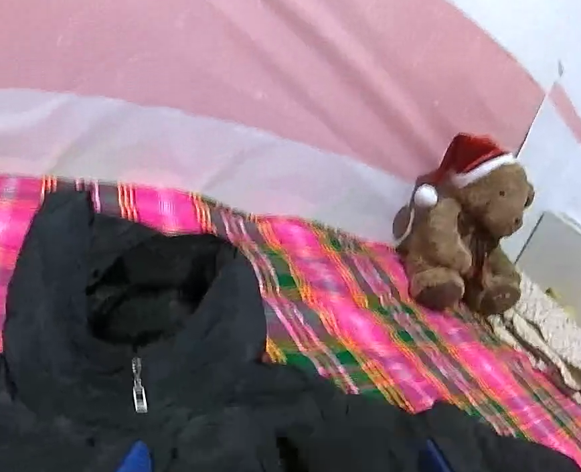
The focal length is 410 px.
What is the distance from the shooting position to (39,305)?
288 millimetres

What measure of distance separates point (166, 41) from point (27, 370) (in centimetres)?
57.2

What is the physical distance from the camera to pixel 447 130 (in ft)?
3.156

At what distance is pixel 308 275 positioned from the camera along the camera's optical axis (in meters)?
0.717

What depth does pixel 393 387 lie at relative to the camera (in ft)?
1.662

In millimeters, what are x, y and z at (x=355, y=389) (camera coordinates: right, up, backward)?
(80, -186, -474)

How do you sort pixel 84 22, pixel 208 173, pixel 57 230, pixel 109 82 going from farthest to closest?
1. pixel 208 173
2. pixel 109 82
3. pixel 84 22
4. pixel 57 230

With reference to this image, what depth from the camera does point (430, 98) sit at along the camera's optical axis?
89.9 centimetres

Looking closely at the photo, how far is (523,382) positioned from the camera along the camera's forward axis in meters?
0.726

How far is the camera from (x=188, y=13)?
61.9 cm

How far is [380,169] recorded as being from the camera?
37.08 inches

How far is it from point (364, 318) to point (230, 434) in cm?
42.1

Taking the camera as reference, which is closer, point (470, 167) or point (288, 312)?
point (288, 312)

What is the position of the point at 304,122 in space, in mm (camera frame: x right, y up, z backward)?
(28, 229, -809)

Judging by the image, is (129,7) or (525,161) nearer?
(129,7)

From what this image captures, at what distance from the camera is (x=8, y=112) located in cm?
55.3

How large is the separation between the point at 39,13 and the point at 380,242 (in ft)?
3.012

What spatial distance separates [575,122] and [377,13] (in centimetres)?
90.5

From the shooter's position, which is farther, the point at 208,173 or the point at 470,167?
the point at 470,167

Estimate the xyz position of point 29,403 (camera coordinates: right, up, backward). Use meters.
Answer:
(-0.190, -0.110, -0.235)

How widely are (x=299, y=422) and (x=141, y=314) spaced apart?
6.70 inches

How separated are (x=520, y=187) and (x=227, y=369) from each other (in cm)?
83.0

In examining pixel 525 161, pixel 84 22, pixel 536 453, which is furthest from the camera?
pixel 525 161
